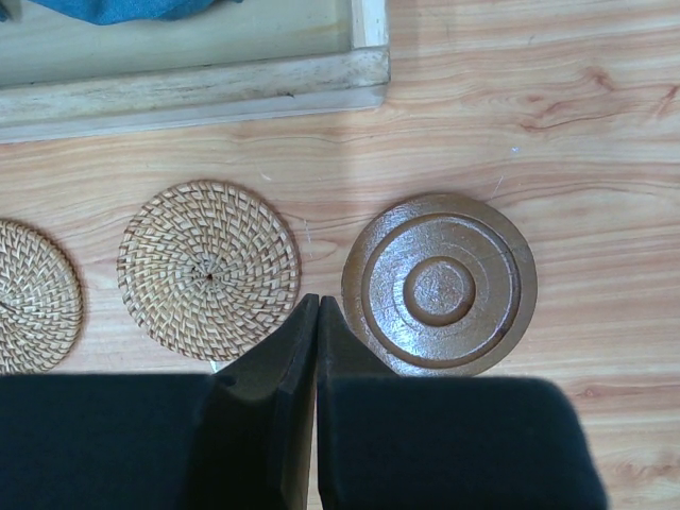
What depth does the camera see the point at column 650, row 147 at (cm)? about 22.7 cm
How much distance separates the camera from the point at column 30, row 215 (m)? about 0.244 m
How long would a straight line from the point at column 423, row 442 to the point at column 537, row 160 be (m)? about 0.235 m
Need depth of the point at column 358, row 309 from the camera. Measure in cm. about 23.9 cm
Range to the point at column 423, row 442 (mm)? about 30 mm
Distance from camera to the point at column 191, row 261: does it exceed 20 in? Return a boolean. false
